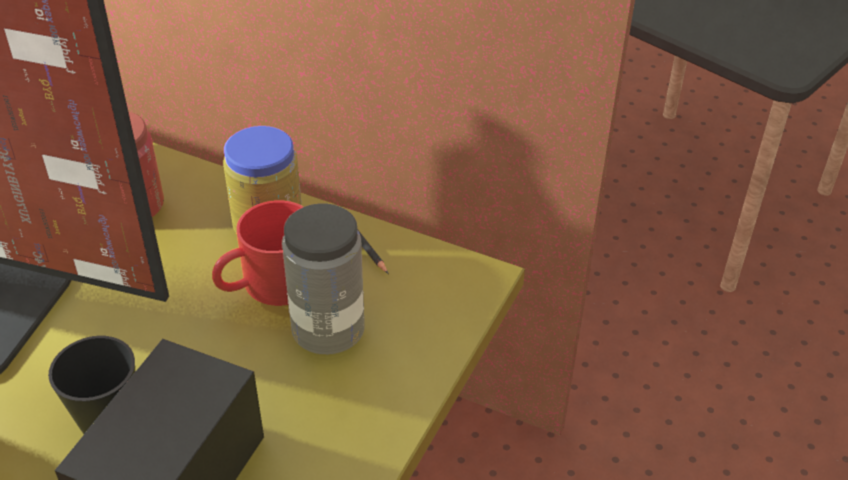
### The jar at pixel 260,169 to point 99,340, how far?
0.246 m

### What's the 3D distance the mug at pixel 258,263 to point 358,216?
0.178 m

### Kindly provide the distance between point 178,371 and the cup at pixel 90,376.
0.129 m

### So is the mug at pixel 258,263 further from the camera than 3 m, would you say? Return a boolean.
False

